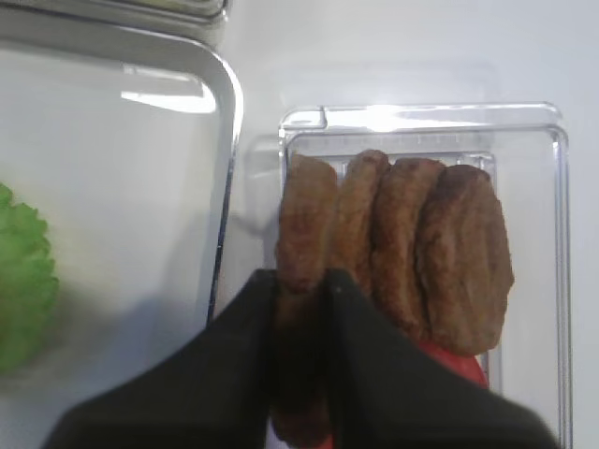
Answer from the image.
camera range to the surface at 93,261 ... 9.2 inches
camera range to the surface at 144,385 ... 2.5 inches
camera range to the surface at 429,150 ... 10.1 inches
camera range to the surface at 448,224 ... 7.9 inches
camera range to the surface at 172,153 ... 9.3 inches
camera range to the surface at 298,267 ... 4.5 inches
